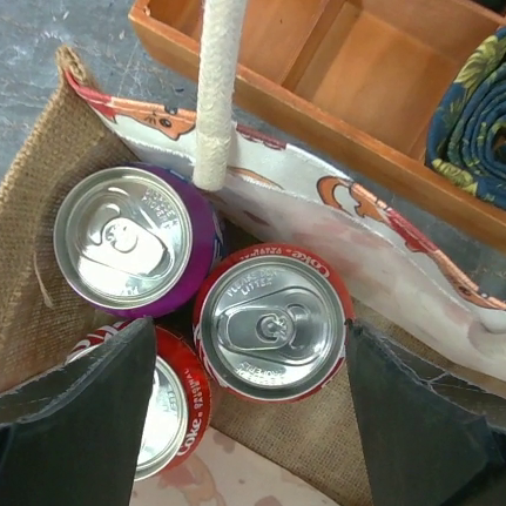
Please check if the purple Fanta can at (139, 240)'s width goes beyond 2 centimetres. (yes/no) -> Yes.
How far off is the red cola can at (274, 308) from whoever took this picture? A rough figure will do. Reply in plain English. -> Its depth is about 17 centimetres.
